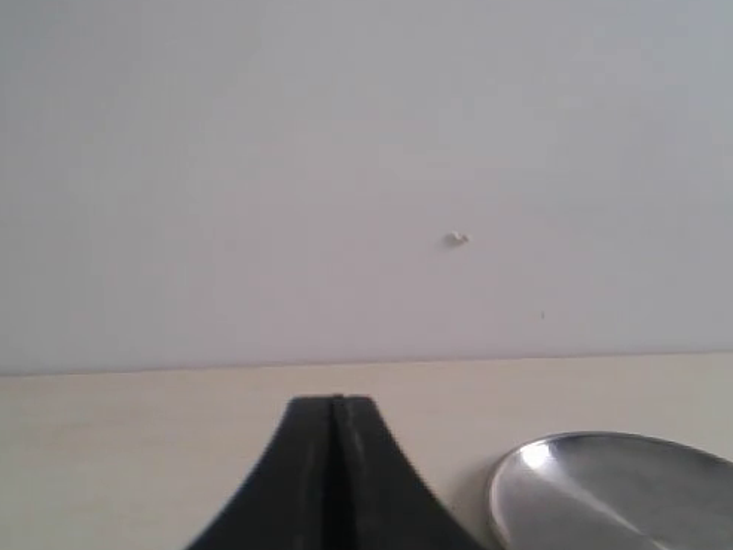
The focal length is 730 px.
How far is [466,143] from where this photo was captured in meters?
0.651

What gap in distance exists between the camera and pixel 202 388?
2.187 feet

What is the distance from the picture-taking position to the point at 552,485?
1.705 feet

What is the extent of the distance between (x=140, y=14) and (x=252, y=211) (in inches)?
7.39

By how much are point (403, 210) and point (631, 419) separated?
25.9 cm

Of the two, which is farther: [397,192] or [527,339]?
[527,339]

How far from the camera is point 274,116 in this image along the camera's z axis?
2.047 feet

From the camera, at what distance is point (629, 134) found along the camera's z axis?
26.14 inches

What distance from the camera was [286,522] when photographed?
79mm

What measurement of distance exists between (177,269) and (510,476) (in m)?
0.342

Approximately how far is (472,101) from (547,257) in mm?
168

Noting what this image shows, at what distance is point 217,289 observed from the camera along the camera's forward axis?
676mm

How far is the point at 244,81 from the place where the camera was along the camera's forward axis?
0.610 metres

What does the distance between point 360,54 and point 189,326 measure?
0.968 ft

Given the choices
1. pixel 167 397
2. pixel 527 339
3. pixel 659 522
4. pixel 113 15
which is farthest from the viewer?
pixel 527 339

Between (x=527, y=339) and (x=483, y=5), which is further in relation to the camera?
(x=527, y=339)

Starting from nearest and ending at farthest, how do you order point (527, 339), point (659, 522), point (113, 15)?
point (659, 522)
point (113, 15)
point (527, 339)

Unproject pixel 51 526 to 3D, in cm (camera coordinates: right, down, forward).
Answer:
(-20.7, 16.5, 47.9)

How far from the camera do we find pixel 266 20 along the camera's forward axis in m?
0.594

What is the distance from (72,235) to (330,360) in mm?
267

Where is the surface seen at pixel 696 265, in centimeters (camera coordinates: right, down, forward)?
(31.2, -1.0, 71.7)

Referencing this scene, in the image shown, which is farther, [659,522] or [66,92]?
[66,92]

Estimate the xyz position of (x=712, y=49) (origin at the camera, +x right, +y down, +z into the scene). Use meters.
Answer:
(0.296, -0.194, 0.644)
